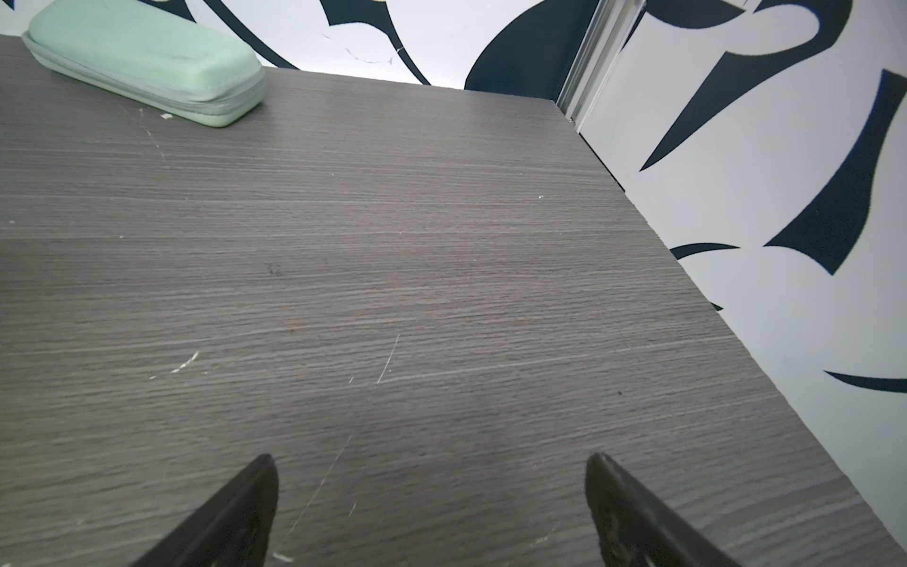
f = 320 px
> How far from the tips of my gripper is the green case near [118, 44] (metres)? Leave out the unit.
0.331
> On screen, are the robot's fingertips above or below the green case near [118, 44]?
below
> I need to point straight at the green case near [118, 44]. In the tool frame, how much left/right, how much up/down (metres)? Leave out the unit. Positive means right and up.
-0.221, 0.128
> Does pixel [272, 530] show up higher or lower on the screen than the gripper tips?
lower
